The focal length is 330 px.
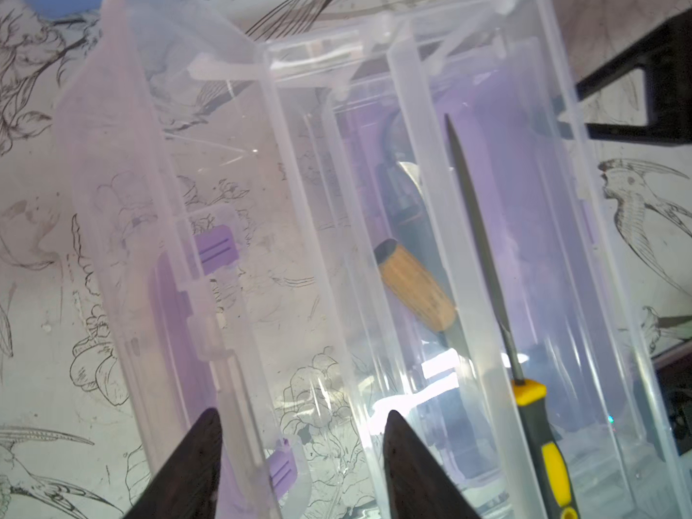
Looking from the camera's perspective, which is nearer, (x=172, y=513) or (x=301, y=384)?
(x=172, y=513)

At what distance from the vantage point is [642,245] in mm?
365

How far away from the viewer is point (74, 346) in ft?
0.759

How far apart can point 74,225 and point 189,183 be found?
0.303ft

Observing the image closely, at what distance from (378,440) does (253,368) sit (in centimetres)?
11.8

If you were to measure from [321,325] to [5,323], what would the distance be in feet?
0.794

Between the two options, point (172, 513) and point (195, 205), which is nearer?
point (172, 513)

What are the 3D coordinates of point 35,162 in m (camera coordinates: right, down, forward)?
(-0.241, -0.070, 0.222)

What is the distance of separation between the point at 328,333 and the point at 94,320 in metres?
0.186

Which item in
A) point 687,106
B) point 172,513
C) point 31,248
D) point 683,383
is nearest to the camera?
point 172,513

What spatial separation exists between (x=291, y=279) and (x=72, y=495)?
0.738 ft

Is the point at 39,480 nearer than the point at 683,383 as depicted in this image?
Yes

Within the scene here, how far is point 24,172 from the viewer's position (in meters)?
0.221

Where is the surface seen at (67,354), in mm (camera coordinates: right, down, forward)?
(-214, 69, 230)

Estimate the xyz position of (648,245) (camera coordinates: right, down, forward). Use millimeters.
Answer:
(300, -15, 366)

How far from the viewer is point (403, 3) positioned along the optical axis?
11.74 inches

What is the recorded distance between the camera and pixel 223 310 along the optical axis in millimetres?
260

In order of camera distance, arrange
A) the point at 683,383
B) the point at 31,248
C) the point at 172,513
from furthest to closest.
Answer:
the point at 683,383
the point at 31,248
the point at 172,513

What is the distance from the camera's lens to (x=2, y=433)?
0.219 metres

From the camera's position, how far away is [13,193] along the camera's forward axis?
219 millimetres

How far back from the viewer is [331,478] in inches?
11.17

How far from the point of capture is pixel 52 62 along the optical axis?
22.4cm

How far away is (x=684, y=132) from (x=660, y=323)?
241 millimetres
